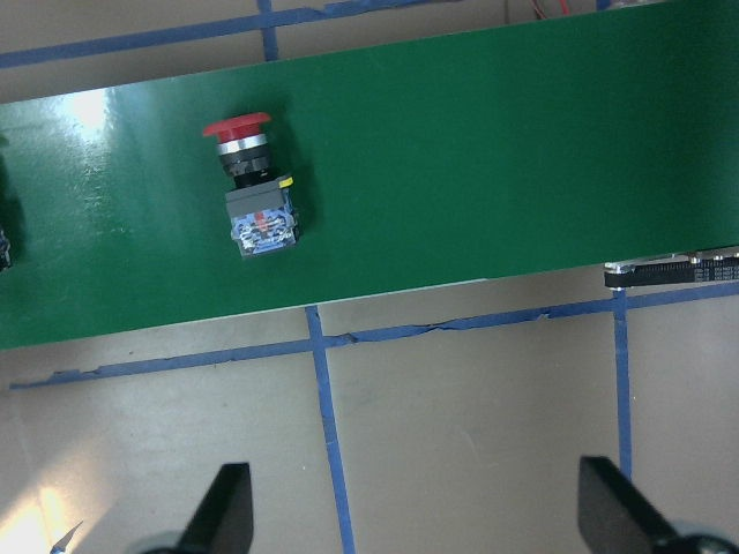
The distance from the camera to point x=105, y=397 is 431 millimeters.
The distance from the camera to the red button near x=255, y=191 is 315 millimeters.
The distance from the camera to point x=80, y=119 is 322 millimeters.
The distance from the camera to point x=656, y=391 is 432 millimeters.
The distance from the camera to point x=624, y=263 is 343 millimeters.
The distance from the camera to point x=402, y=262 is 337 millimeters.
